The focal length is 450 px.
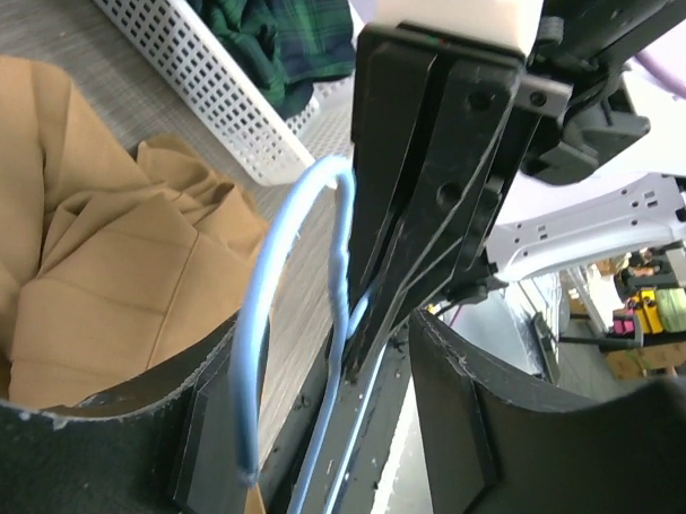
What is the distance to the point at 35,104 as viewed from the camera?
31.5 centimetres

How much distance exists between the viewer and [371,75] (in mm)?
146

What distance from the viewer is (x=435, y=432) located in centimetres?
10.4

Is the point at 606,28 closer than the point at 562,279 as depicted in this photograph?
Yes

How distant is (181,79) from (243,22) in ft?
0.300

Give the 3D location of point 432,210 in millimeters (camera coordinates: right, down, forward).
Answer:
(32, -16, 157)

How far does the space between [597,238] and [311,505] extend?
0.387m

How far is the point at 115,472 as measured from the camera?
0.055 metres

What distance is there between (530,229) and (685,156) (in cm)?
20.2

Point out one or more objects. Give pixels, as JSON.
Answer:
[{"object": "light blue wire hanger", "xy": [261, 303]}]

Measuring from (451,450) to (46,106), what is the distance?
0.359 metres

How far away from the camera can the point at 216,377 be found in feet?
0.287

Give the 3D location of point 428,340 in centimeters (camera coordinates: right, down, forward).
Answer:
(2.2, 2.1, 11.2)

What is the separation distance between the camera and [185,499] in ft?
0.232

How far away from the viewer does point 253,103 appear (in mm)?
368

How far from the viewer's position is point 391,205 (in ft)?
0.531

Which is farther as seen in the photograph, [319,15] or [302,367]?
[319,15]

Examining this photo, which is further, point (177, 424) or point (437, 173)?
point (437, 173)
